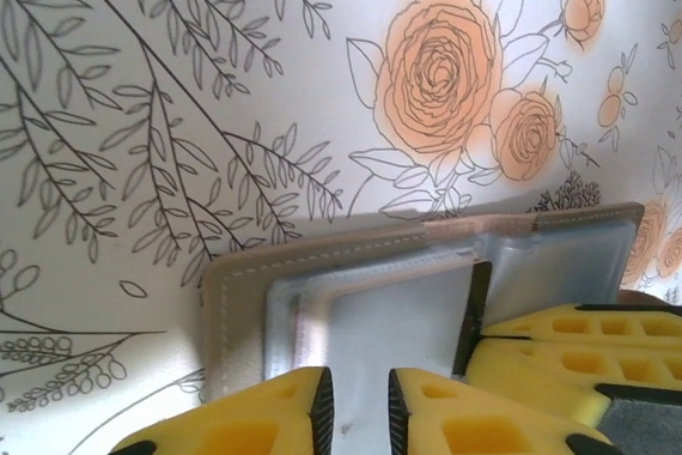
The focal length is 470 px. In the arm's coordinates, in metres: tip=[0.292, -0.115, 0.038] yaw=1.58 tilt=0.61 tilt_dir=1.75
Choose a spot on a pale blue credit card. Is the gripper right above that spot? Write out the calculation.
Pale blue credit card: at (384, 313)
Going straight down, the gripper lands at: (320, 348)
Gap right in the image ≈ 0.018 m
Gap up in the image ≈ 0.003 m
Image right, in the arm's axes = (cos(yaw), sin(yaw)) = (cos(1.58), sin(1.58)) = (-0.009, 1.000)
Image up, in the arm's axes = (-sin(yaw), cos(yaw)) = (-1.000, -0.009)
Move = gap right × image right + gap up × image up = 0.018 × (-0.009, 1.000) + 0.003 × (-1.000, -0.009) = (-0.003, 0.018) m
New position = tip + move = (0.292, -0.115) + (-0.003, 0.018) = (0.289, -0.097) m
Length of the move = √((-0.003)² + 0.018²) = 0.018 m
Lined up (within 0.02 m)? 0.018 < 0.02, so yes
